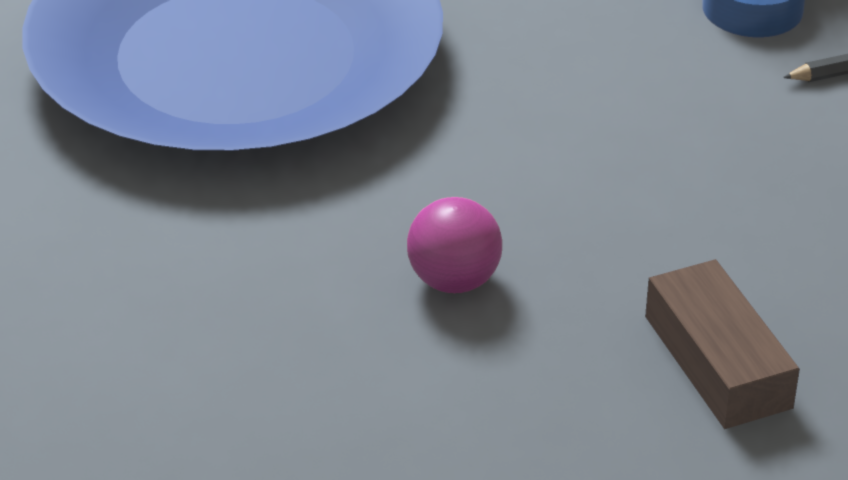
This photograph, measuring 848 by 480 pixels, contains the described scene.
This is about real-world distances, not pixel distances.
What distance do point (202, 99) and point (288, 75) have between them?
0.142 ft

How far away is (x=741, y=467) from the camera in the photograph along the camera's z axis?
2.682 ft

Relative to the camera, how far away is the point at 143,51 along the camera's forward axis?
1018 millimetres

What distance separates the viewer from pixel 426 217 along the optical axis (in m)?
0.874

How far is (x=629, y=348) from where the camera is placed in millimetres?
867

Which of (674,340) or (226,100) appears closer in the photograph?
(674,340)

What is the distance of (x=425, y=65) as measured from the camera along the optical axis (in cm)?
97.7

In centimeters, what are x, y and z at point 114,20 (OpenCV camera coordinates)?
(-15.0, -10.6, 103.2)

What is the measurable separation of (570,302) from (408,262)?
7.2 cm

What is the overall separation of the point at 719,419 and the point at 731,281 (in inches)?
2.44

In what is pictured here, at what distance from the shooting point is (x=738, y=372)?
0.824 meters

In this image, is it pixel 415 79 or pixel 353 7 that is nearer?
pixel 415 79

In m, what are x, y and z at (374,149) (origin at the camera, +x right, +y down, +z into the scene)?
(-0.022, -0.041, 0.967)

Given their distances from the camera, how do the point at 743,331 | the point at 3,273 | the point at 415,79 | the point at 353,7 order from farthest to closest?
the point at 353,7 → the point at 415,79 → the point at 3,273 → the point at 743,331

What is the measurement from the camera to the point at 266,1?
1049 millimetres

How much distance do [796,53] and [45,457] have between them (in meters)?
0.419

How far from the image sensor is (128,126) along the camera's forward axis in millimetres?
950

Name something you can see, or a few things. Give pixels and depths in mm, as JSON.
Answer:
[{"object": "ball", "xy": [454, 245], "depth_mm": 866}]
